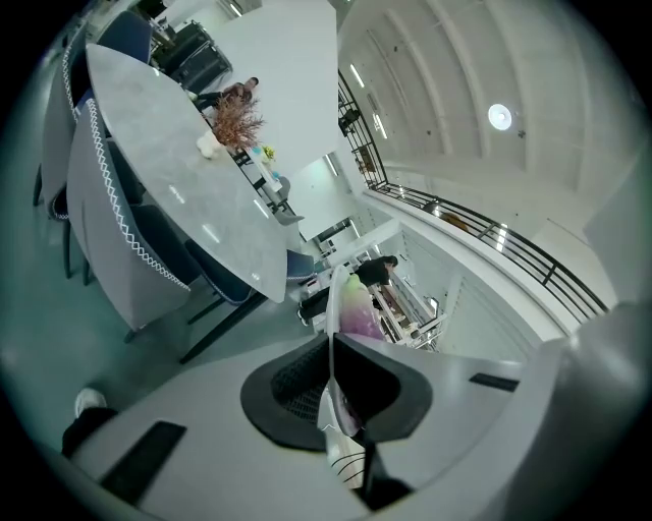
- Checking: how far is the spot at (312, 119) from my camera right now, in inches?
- About 97.1 in.
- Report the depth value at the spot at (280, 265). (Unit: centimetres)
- About 65.6 cm.
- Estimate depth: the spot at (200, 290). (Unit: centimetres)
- About 92.2 cm.
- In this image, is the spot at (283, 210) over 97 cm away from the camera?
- Yes.
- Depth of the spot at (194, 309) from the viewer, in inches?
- About 31.4 in.
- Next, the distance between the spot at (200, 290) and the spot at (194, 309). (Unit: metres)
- About 0.170 m.
